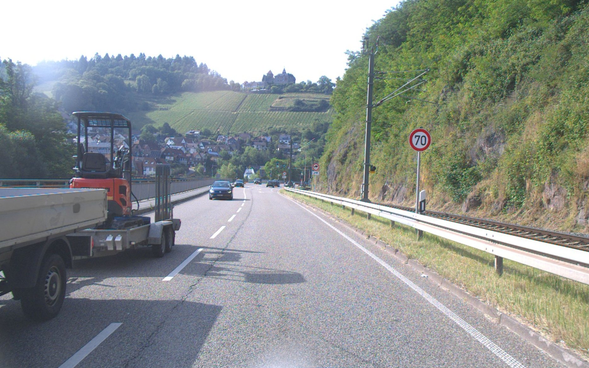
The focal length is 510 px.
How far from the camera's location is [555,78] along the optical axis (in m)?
27.1

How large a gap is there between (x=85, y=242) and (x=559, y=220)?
19451 millimetres

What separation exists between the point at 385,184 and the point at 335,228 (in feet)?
110

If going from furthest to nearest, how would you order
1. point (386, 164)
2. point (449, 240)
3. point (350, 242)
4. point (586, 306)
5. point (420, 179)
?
point (386, 164), point (420, 179), point (350, 242), point (449, 240), point (586, 306)

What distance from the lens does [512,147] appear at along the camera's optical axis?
89.3ft

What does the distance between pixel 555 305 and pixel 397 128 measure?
45.9m

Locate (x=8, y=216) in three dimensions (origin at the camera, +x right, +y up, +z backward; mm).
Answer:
(-2559, -274, -4605)

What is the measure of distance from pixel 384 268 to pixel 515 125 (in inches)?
901

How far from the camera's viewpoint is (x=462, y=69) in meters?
38.9

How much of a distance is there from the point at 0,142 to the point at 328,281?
16.1 ft

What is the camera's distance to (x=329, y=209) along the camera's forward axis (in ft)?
79.8

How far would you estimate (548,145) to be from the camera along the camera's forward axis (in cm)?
2271

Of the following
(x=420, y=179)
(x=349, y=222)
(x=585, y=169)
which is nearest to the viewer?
(x=349, y=222)

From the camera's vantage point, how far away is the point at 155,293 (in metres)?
6.94

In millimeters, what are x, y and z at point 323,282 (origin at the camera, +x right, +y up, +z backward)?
(449, -1426, -7723)

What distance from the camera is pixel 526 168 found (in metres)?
24.6

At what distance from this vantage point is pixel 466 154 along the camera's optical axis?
33.1m

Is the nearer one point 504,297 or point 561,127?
point 504,297

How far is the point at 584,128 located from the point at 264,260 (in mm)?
16984

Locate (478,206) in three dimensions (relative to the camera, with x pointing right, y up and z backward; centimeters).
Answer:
(1090, -126, -2999)

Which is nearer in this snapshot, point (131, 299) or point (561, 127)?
point (131, 299)

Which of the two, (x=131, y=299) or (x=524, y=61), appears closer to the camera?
(x=131, y=299)

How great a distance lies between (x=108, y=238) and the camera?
25.3 feet
